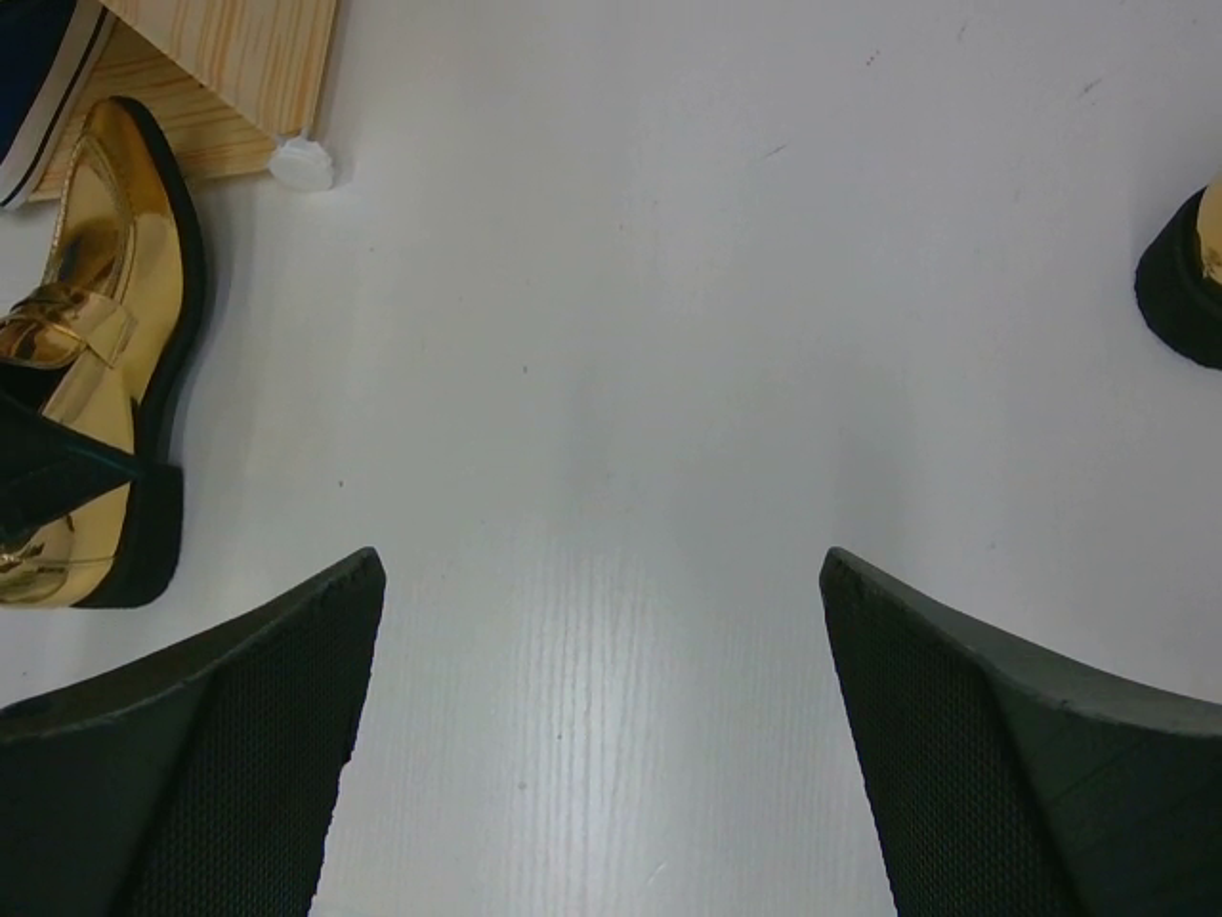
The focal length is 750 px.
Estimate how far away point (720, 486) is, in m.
0.336
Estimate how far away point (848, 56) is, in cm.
36.1
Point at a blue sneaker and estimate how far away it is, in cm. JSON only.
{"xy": [52, 39], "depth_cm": 50.7}
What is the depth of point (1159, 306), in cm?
28.3
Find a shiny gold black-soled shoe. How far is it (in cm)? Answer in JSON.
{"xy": [96, 348], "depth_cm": 39.0}
